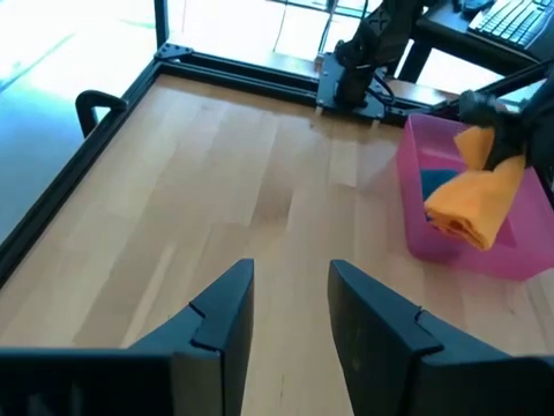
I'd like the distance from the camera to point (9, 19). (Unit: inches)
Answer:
Estimated at 103 inches.
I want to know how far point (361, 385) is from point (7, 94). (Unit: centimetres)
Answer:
259 centimetres or so.
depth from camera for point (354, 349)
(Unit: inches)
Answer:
Roughly 3 inches from the viewpoint.
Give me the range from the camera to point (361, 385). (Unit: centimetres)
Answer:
It's roughly 8 centimetres from the lens.
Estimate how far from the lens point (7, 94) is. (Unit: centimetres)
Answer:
Depth: 204 centimetres.
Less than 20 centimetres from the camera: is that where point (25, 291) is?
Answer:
no
